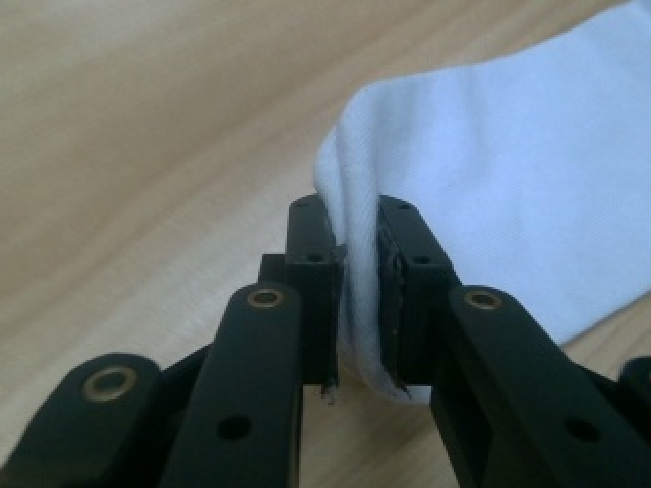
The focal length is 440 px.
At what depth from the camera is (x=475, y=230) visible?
0.123 metres

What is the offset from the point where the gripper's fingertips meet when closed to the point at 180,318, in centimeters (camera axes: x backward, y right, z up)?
(-0.9, -4.2, -2.4)

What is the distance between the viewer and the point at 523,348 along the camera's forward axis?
6.4cm

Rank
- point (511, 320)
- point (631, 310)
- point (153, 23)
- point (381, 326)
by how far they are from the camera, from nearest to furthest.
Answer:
point (511, 320) → point (381, 326) → point (631, 310) → point (153, 23)

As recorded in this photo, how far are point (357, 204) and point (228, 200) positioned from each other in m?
0.046

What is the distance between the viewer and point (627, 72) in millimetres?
159

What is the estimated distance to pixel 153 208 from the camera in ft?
0.415

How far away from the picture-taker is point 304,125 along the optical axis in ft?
0.455

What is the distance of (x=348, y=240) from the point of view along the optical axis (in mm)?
99

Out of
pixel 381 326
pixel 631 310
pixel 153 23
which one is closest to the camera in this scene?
pixel 381 326

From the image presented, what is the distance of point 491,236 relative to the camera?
0.402 feet

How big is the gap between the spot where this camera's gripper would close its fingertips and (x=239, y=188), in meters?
0.039

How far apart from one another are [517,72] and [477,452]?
13.0 centimetres

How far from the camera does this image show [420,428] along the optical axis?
112mm

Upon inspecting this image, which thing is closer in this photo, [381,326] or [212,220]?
[381,326]

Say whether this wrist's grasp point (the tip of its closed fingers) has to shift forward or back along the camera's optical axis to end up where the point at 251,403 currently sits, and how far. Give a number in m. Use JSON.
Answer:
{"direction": "back", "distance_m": 0.052}

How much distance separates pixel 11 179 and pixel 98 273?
0.132ft

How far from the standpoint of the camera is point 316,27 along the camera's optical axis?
0.152 m

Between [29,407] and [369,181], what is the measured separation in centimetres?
10.0

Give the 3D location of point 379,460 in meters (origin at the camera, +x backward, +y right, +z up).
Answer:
(-0.110, 0.013, -0.054)

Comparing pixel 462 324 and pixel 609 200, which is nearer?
pixel 462 324

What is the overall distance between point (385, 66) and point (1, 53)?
12.5 centimetres

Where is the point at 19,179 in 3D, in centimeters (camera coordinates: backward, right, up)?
(-12.6, -8.9, 1.9)

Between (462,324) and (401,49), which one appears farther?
(401,49)

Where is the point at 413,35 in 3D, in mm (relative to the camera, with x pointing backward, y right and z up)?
(-154, 31, 73)

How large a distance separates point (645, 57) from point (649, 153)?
45mm

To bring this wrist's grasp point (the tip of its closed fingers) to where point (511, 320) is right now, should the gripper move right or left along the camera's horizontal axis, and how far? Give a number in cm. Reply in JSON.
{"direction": "right", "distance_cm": 2.6}
